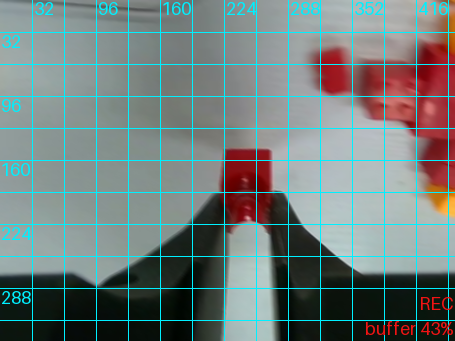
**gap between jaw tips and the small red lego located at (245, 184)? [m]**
0.013 m.

